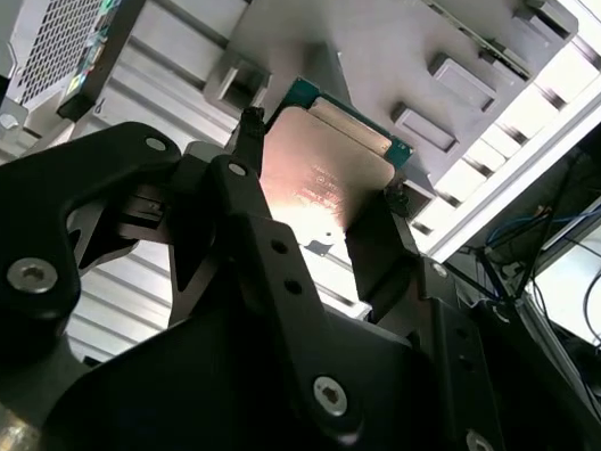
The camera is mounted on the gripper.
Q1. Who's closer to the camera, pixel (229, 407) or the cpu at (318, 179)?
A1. pixel (229, 407)

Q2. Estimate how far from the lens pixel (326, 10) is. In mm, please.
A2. 328 mm

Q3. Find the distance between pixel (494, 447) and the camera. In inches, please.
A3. 2.8 in

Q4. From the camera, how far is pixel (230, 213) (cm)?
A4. 9.2 cm

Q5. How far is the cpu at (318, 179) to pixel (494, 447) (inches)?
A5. 3.6 in

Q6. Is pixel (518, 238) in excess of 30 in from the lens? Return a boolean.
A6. true

